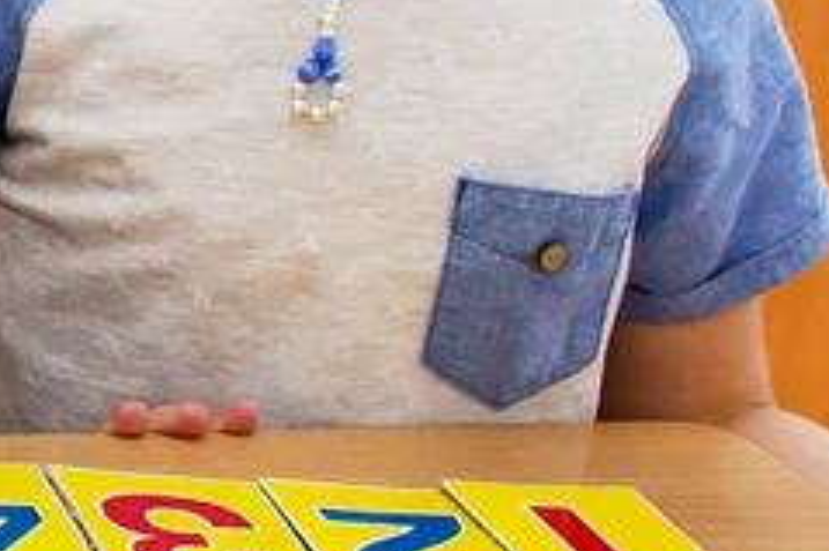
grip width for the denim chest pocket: 0.2 feet
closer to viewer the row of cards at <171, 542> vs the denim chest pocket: the row of cards
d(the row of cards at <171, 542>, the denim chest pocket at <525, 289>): 0.8 feet
